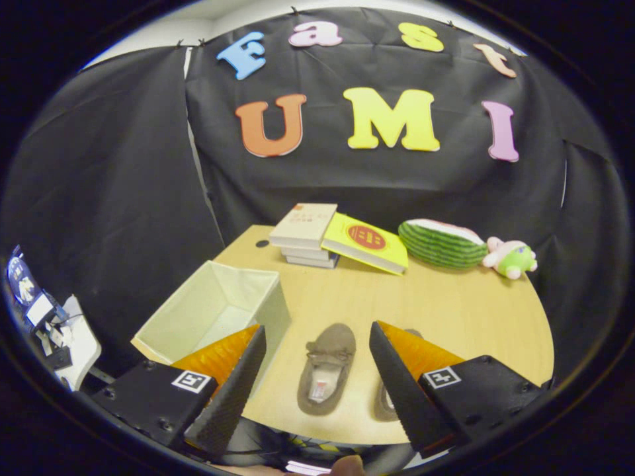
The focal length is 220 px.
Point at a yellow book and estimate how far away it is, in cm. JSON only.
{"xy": [366, 242], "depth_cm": 64.1}
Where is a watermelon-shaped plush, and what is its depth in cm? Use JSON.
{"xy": [440, 243], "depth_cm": 54.5}
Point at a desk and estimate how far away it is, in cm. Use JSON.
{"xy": [466, 311], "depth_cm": 42.4}
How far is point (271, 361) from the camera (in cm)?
39.6
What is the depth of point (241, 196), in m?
1.055
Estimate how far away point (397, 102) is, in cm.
58.8
